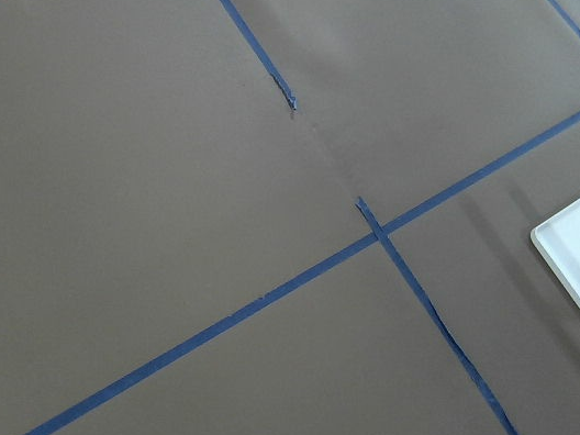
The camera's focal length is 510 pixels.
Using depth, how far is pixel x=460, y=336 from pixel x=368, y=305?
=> 9.3 centimetres
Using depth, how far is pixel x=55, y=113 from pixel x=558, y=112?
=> 55.1 centimetres
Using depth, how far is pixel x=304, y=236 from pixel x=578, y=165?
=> 33.7 centimetres
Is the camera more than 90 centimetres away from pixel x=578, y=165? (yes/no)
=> no
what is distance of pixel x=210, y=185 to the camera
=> 48.0 centimetres
